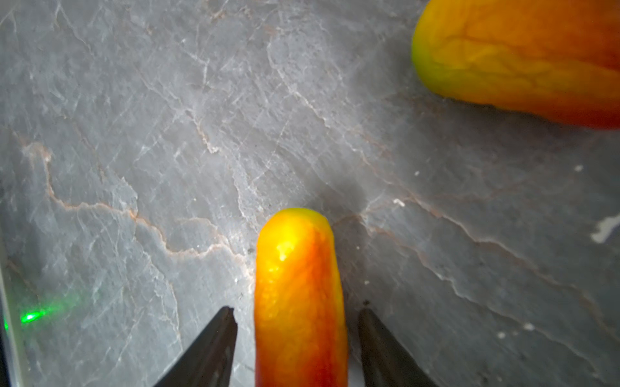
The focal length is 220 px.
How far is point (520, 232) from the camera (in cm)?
8.7
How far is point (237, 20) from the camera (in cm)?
13.4
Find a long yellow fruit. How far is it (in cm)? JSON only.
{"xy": [300, 325], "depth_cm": 7.6}
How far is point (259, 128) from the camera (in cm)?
12.3
